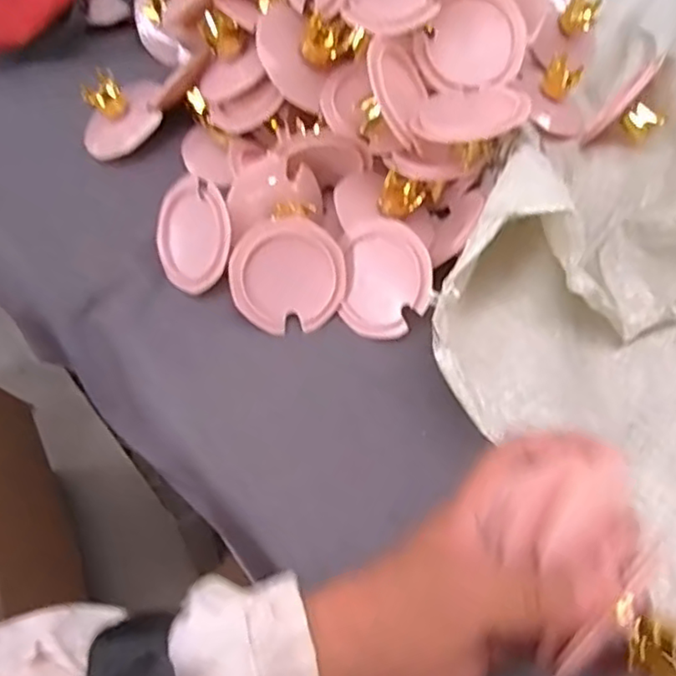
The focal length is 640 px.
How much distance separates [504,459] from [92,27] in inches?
21.75

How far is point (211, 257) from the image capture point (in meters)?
0.444

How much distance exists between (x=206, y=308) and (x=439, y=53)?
0.791 ft

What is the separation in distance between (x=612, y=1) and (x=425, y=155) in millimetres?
284

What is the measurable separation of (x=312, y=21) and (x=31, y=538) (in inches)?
35.47

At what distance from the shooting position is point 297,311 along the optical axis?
448mm

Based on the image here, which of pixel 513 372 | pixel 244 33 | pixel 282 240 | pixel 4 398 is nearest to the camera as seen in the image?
pixel 513 372

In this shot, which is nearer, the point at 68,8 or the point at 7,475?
the point at 68,8

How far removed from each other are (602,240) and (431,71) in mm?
173

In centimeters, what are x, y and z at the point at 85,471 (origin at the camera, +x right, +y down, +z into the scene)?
(-40.5, 21.8, 102.1)

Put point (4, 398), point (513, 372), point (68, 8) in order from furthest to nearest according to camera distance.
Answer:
point (4, 398) → point (68, 8) → point (513, 372)

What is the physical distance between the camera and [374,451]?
17.07 inches

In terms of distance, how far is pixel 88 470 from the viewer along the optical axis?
3.353 ft

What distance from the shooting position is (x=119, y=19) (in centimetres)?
61.7

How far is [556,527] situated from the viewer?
222mm

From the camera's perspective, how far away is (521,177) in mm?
392

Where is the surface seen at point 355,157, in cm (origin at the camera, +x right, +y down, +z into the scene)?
(1.3, -12.4, 47.2)

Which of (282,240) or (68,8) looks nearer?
(282,240)

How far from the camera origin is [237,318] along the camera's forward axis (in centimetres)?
45.5

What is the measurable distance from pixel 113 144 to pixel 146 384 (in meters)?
0.205

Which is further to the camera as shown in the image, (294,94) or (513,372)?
(294,94)

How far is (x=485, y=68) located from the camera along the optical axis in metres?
0.474

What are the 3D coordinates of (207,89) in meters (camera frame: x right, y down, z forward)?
(-0.099, -0.185, 0.518)
